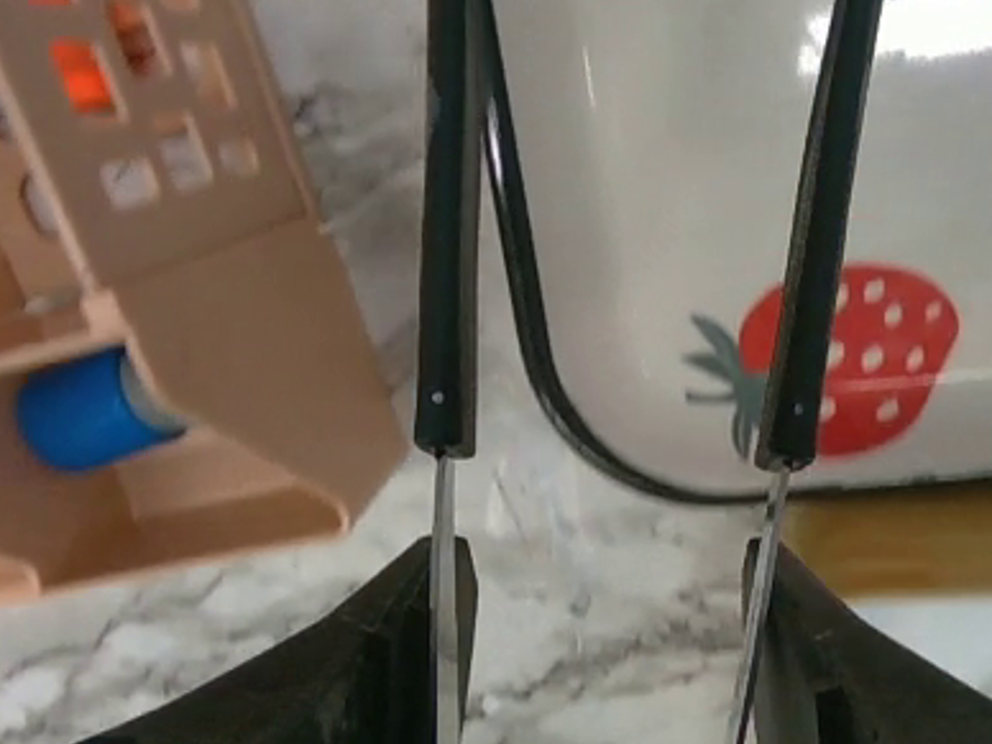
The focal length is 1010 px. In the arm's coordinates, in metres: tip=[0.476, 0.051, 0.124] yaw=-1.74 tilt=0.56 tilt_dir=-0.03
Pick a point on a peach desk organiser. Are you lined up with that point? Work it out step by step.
Peach desk organiser: pixel (24, 221)
Spot straight below the gripper: (663, 382)
Error right in the picture ≈ -0.156 m
Error up in the picture ≈ 0.042 m
Picture right, in the arm's axes = (cos(yaw), sin(yaw)) = (cos(-1.74), sin(-1.74)) = (-0.168, -0.986)
Picture up, in the arm's axes = (-sin(yaw), cos(yaw)) = (0.986, -0.168)
Move = error right · picture right + error up · picture up = -0.156 · (-0.168, -0.986) + 0.042 · (0.986, -0.168) = (0.068, 0.147) m
New position = tip + move = (0.476, 0.051) + (0.068, 0.147) = (0.544, 0.198) m
Length of the move = √(0.068² + 0.147²) = 0.162 m
Lined up (within 0.02 m)? 0.162 ≥ 0.02, so no
